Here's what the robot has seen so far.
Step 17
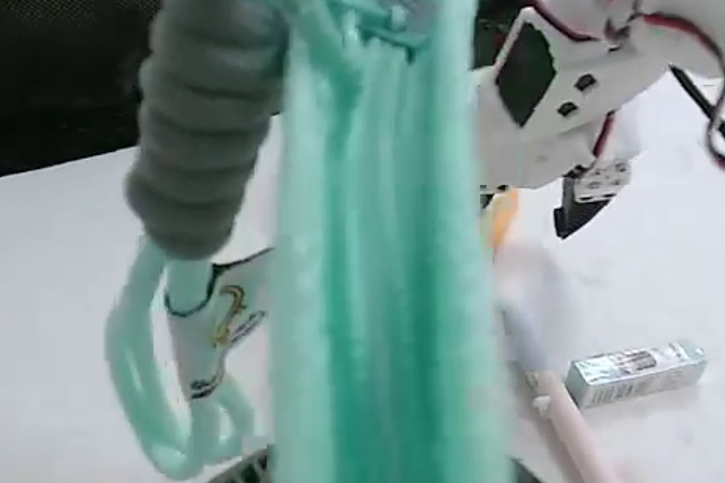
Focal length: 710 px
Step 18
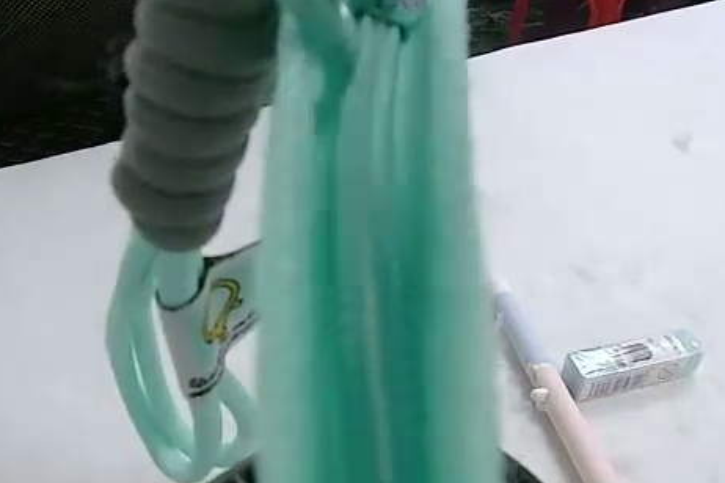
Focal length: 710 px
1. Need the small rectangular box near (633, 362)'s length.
6.1 cm.
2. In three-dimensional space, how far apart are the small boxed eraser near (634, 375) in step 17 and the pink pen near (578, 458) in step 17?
4.9 cm.
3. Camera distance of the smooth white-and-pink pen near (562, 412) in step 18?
29.4 cm.
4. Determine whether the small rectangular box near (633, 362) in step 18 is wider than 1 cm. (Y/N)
Y.
